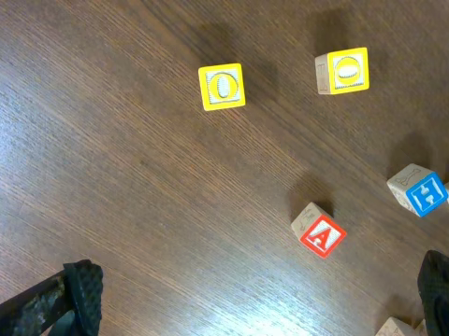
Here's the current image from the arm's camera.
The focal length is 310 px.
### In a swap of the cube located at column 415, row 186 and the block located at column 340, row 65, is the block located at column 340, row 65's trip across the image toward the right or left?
Right

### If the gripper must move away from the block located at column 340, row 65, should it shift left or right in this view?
Left

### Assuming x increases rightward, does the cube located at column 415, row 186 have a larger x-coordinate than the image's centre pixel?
Yes

